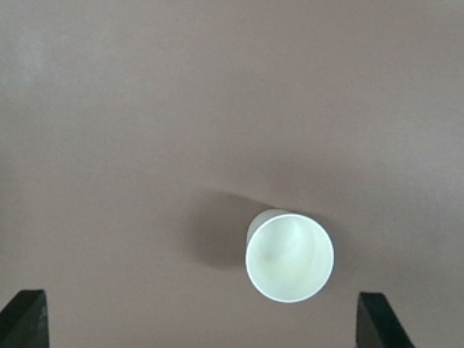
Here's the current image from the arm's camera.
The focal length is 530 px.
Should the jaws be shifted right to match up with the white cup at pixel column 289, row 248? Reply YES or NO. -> YES
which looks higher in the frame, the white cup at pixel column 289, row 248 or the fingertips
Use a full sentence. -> In the frame, the white cup at pixel column 289, row 248 appears higher than the fingertips.
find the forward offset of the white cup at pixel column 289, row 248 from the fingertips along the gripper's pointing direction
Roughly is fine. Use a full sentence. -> Ignoring sideways offset, the white cup at pixel column 289, row 248 is ahead of the fingertips along the gripper's pointing direction by 36cm.
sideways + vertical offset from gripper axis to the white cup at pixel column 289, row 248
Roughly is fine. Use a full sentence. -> In the end effector's frame, pointing the fingers straight at the white cup at pixel column 289, row 248 calls for a shift of 7cm to the right and 10cm down.
